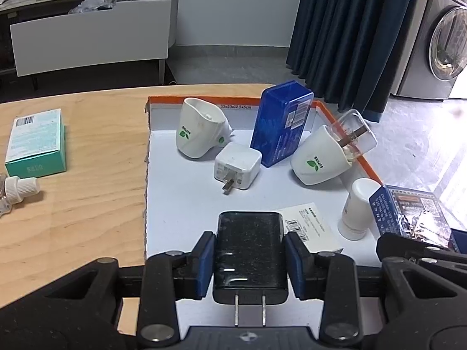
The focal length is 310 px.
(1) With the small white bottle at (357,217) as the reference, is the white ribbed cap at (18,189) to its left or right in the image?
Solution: left
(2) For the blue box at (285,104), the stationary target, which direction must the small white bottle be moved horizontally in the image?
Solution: left
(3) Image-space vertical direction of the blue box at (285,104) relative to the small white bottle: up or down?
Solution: up
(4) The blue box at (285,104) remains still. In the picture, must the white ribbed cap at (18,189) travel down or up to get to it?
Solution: up
